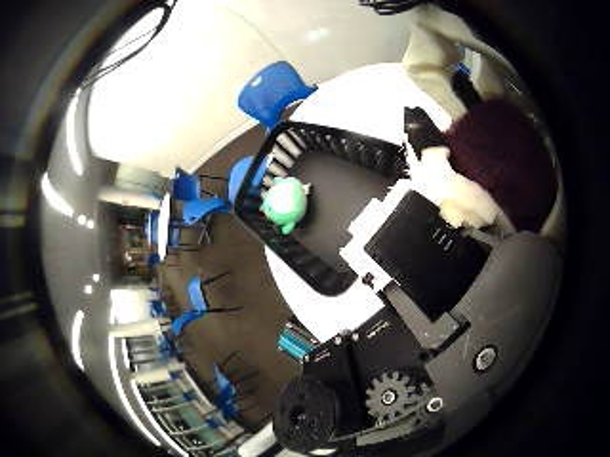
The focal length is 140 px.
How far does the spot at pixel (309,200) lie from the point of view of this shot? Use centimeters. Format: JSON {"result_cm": 41.2}
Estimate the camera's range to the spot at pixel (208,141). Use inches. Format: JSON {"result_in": 88.8}
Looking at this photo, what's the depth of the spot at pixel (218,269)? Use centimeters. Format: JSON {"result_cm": 198.2}
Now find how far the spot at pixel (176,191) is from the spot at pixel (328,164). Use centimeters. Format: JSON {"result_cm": 168.5}
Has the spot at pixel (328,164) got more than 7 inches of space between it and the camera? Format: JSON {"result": true}
